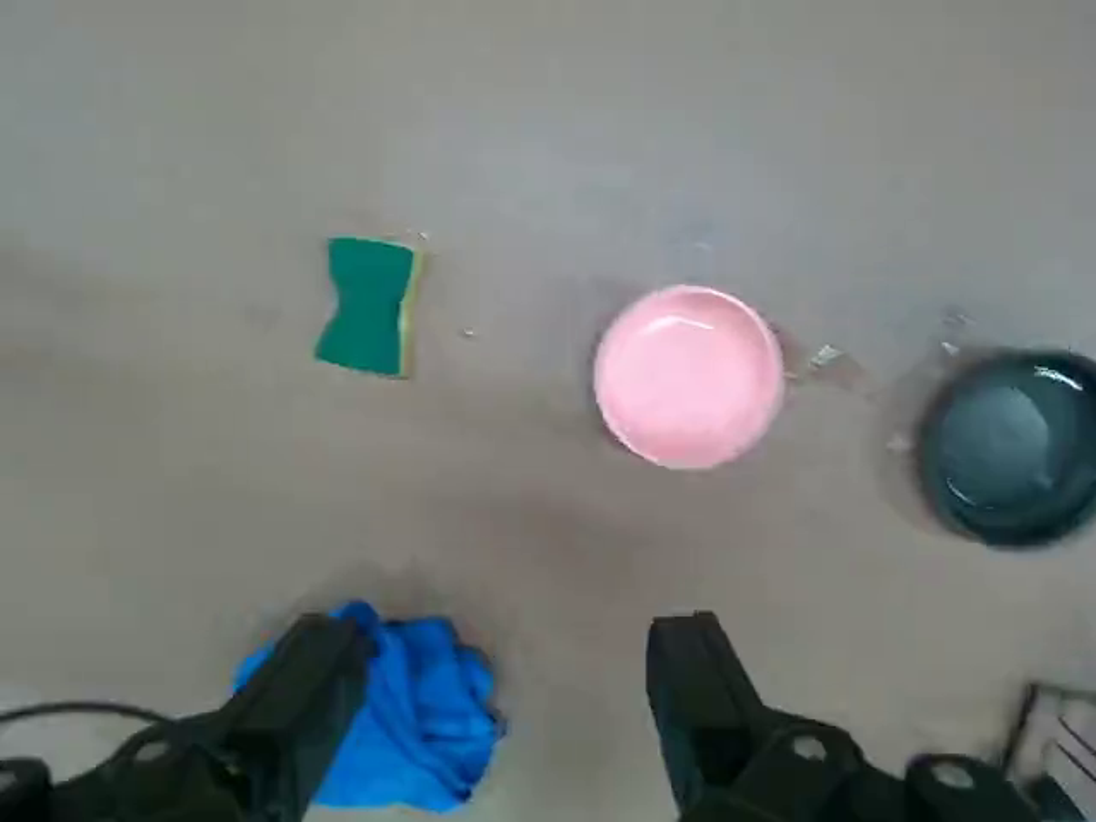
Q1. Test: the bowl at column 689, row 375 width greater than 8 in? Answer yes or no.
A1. No

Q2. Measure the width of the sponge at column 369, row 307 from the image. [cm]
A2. 6.2 cm

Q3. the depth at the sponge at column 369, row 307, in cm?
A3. 52.5 cm

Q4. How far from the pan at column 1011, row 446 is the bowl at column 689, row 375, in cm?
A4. 27.7 cm

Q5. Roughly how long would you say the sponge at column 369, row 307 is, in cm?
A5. 10.5 cm

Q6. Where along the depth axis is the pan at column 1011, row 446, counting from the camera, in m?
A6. 0.542 m

